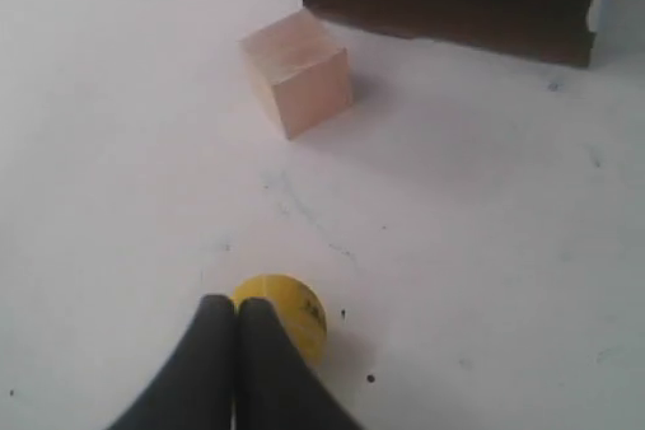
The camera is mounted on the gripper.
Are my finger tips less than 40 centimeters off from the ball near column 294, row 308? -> Yep
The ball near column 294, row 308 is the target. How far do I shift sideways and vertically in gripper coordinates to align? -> Right: 3 centimeters, then down: 11 centimeters
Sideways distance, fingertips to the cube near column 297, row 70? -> Right: 5 centimeters
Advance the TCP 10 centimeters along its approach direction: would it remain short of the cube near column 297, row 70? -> Yep
